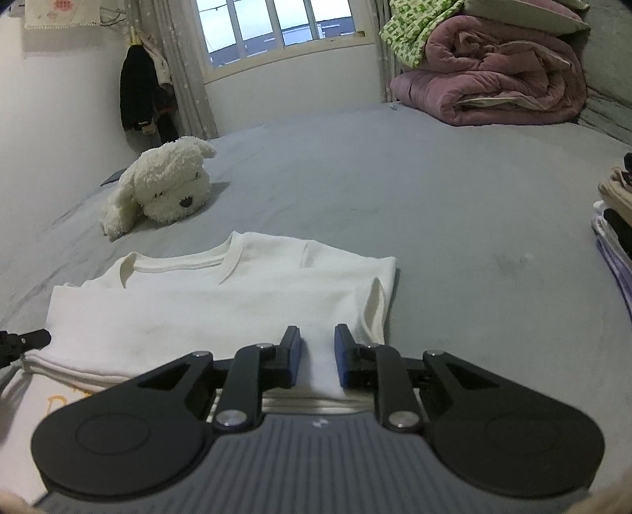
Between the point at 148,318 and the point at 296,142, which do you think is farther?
the point at 296,142

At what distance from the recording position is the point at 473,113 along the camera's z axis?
0.545 m

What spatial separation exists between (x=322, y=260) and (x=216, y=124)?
243.7 centimetres

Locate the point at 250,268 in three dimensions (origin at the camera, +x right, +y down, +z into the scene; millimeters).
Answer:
(-53, 4, 224)

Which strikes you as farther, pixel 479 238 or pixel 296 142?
pixel 296 142

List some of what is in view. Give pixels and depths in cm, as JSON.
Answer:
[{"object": "rolled pink quilt", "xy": [497, 75], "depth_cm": 49.2}, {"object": "white T-shirt", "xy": [221, 305], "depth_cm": 17.1}]

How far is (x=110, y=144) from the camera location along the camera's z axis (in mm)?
1691

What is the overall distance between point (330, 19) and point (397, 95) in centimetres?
151.3

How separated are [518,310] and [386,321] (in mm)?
82

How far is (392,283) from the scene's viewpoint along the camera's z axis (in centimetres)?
17.8

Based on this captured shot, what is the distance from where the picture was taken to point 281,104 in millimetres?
2055

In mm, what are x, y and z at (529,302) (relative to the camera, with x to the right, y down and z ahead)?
(130, 24, 147)

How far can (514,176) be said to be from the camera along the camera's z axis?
11.61 inches

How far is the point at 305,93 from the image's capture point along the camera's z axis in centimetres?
198.6

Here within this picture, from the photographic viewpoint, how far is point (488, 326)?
0.469ft

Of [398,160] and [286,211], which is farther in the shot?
[398,160]

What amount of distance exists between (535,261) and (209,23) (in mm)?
2800

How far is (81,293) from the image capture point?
22.8cm
